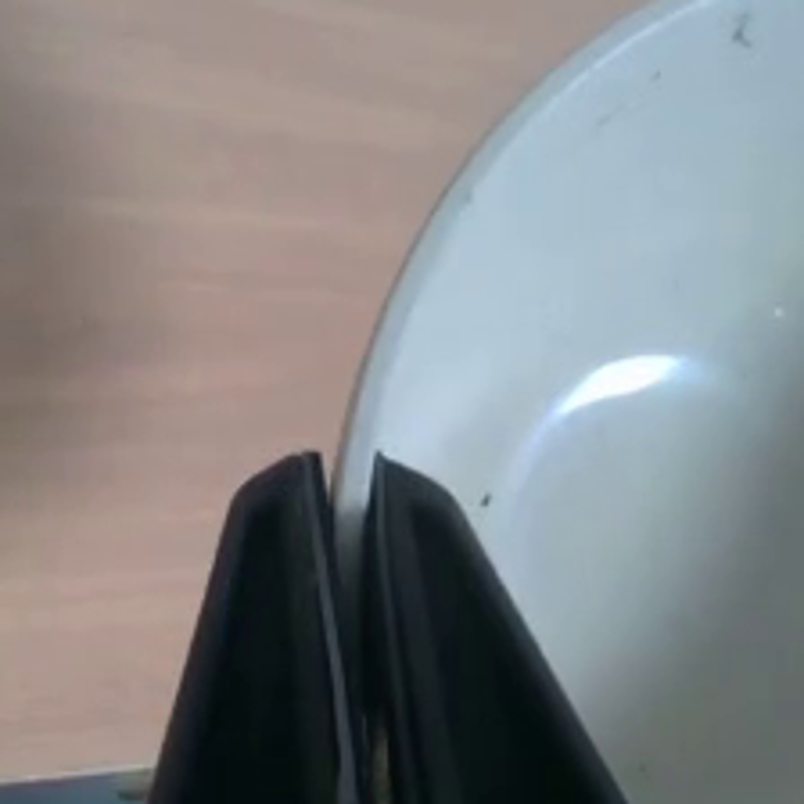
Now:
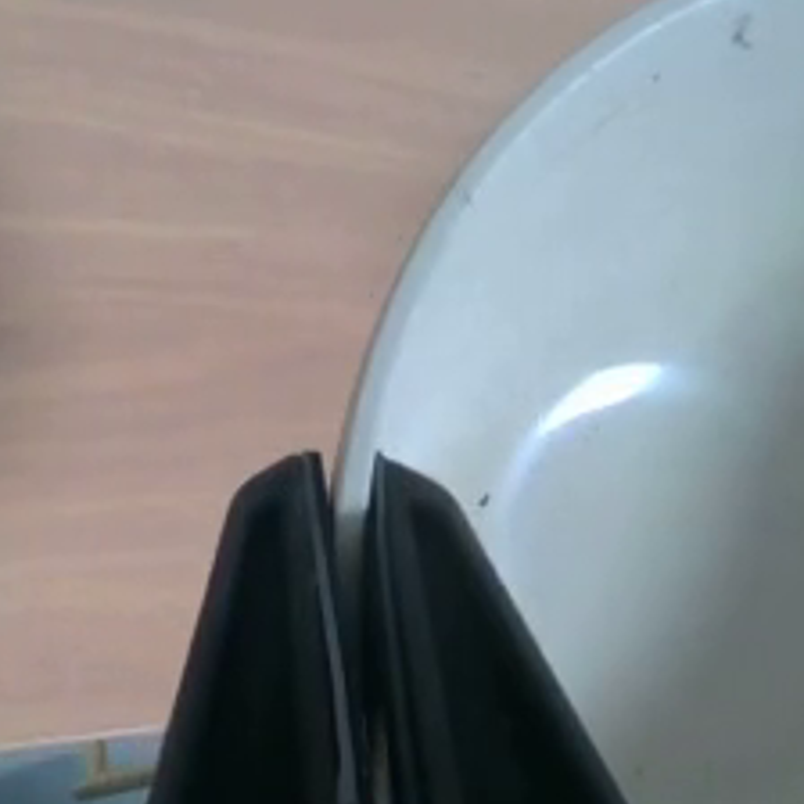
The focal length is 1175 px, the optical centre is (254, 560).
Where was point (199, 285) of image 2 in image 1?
[292, 281]
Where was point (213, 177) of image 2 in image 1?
[311, 165]
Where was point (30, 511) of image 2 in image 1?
[107, 520]
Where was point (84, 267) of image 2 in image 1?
[172, 258]
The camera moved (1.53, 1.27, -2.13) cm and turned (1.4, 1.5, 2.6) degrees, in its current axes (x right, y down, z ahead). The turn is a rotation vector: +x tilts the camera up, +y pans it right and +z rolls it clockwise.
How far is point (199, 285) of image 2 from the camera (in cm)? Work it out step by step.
Match in image 1: (292, 281)
Lens distortion: small
Corrected for the turn = (292, 281) rotated by (-1.4, -1.5, -2.6) degrees = (249, 311)
Parallax in x = 249 - 199 = 50 px
Pixels from centre = 249 - 254 = -5 px
Depth = (focal length × move right - pixels from centre × move ahead) / parallax = (1175 × 1.53 - (-5) × (-2.13)) / 50 = (1797.75 - 10.65) / 50 = 1787.1 / 50 = 35.7 cm
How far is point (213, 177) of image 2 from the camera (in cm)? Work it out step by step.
Match in image 1: (311, 165)
Lens distortion: small
Corrected for the turn = (311, 165) rotated by (-1.4, -1.5, -2.6) degrees = (263, 196)
Parallax in x = 263 - 213 = 50 px
Pixels from centre = 263 - 254 = 9 px
Depth = (focal length × move right - pixels from centre × move ahead) / parallax = (1175 × 1.53 - 9 × (-2.13)) / 50 = (1797.75 - (-19.17)) / 50 = 1816.92 / 50 = 36.3 cm
